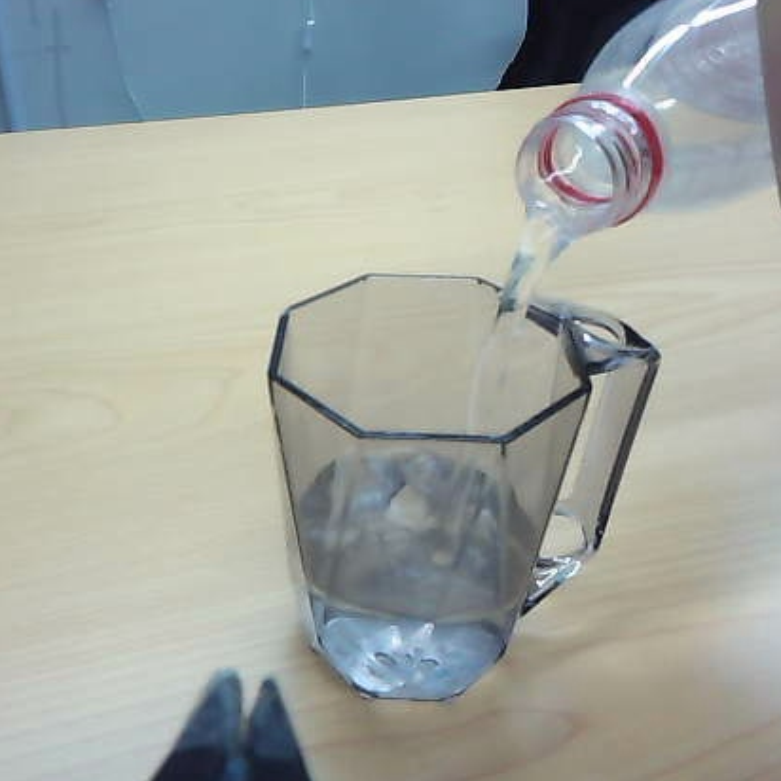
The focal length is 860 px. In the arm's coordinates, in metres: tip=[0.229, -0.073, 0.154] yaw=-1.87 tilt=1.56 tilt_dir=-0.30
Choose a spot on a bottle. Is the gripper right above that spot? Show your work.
Bottle: pixel (662, 127)
Spot straight below the gripper: below the image
Gap right in the image ≈ 0.086 m
Gap up in the image ≈ 0.139 m
Image right, in the arm's axes = (cos(yaw), sin(yaw)) = (cos(-1.87), sin(-1.87)) = (-0.295, -0.956)
Image up, in the arm's axes = (-sin(yaw), cos(yaw)) = (0.956, -0.295)
Move = gap right × image right + gap up × image up = 0.086 × (-0.295, -0.956) + 0.139 × (0.956, -0.295) = (0.108, -0.123) m
Goal = tip + move = (0.229, -0.073) + (0.108, -0.123) = (0.337, -0.196) m
Length of the move = √(0.108² + (-0.123)²) = 0.164 m
Lined up (within 0.02 m)? 0.164 ≥ 0.02, so no
